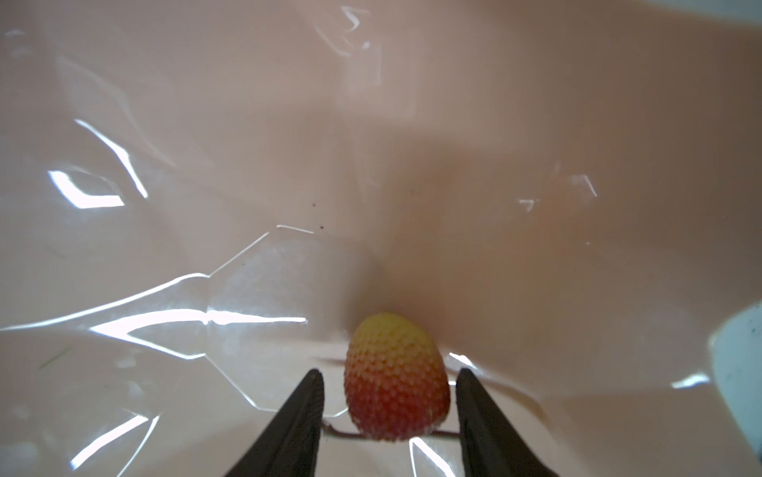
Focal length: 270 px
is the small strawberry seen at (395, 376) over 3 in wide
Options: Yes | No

No

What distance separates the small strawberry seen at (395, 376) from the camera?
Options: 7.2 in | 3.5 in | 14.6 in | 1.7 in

3.5 in

